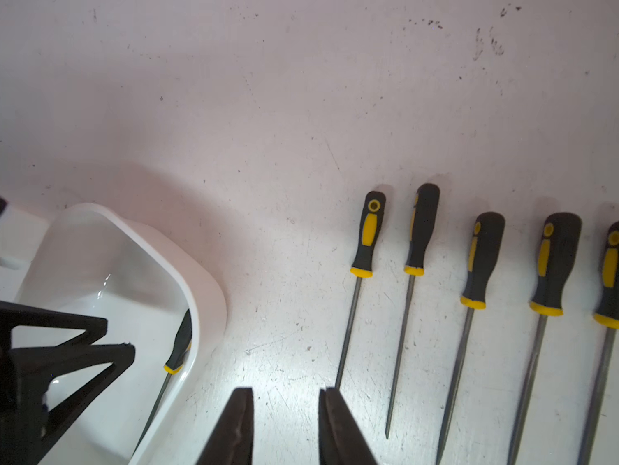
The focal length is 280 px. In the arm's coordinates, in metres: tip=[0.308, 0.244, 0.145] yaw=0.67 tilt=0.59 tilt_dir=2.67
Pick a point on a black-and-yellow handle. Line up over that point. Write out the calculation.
Black-and-yellow handle: pixel (563, 223)
Going straight down, the gripper lands at: (336, 324)
Gap right in the image ≈ 0.144 m
Gap up in the image ≈ 0.071 m
Image right, in the arm's axes = (cos(yaw), sin(yaw)) = (cos(0.67), sin(0.67)) = (0.784, 0.621)
Image up, in the arm's axes = (-sin(yaw), cos(yaw)) = (-0.621, 0.784)
Move = gap right · image right + gap up · image up = 0.144 · (0.784, 0.621) + 0.071 · (-0.621, 0.784) = (0.069, 0.145) m
Target = tip + move = (0.308, 0.244) + (0.069, 0.145) = (0.377, 0.389) m
Distance to move = √(0.069² + 0.145²) = 0.161 m
Lined up before the move (within 0.02 m)? 0.161 ≥ 0.02, so no
